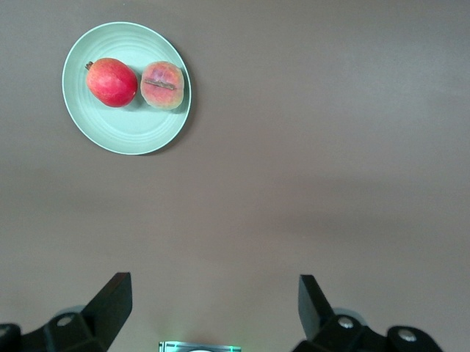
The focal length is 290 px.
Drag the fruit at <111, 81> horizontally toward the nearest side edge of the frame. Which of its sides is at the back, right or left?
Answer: right
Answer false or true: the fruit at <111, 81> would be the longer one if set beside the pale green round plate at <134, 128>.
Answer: false
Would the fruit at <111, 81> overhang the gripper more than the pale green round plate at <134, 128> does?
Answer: no
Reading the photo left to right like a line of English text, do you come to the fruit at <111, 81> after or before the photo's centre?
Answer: before
